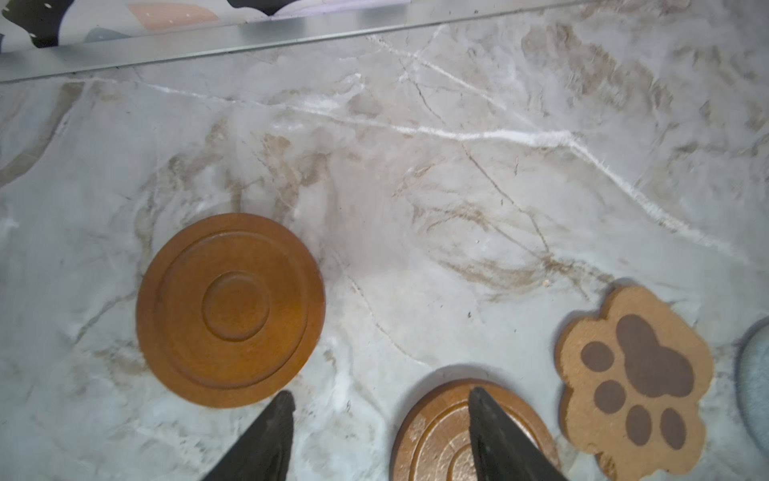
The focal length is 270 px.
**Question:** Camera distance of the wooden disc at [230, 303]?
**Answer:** Approx. 16.6cm.

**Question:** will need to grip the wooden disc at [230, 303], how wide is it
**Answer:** Approx. 10.7cm.

